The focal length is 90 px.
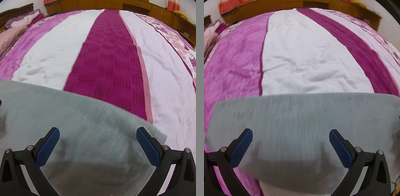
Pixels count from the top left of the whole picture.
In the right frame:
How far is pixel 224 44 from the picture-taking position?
336 mm

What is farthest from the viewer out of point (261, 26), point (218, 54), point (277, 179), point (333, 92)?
point (261, 26)

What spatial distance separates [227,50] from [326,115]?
19.54 inches

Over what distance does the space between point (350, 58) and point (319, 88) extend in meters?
0.162

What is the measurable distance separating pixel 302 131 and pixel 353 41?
15.96 inches

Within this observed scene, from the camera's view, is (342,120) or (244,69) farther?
(244,69)

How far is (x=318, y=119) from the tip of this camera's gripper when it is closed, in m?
0.059

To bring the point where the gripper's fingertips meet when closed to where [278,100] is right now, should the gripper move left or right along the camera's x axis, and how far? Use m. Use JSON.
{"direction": "left", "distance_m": 0.032}

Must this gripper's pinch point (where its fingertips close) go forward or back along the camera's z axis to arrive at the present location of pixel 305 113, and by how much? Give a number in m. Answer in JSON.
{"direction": "forward", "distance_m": 0.040}

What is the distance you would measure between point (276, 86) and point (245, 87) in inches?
3.46

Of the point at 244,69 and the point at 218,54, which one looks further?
the point at 218,54

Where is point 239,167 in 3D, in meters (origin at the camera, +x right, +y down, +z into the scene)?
(-0.115, 0.134, 0.107)

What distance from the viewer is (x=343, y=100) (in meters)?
0.179

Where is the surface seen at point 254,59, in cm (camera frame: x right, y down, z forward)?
(-14.6, -12.3, 24.6)

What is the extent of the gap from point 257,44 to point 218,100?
0.809 ft

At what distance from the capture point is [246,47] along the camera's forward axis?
28.9cm

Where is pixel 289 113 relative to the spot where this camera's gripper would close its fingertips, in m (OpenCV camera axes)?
(-0.007, -0.013, 0.040)

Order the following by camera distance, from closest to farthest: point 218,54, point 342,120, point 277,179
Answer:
1. point 277,179
2. point 342,120
3. point 218,54

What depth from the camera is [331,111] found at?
0.557ft

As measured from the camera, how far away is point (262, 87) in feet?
0.654

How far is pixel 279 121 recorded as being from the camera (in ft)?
0.522

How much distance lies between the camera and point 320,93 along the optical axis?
187 millimetres

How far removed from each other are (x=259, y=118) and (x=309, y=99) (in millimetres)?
105

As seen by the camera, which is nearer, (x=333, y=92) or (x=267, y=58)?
(x=333, y=92)

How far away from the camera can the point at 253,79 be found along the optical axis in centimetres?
21.2

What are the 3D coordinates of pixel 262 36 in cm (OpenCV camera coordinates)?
(-16.3, -27.7, 31.7)

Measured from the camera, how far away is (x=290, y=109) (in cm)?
17.2
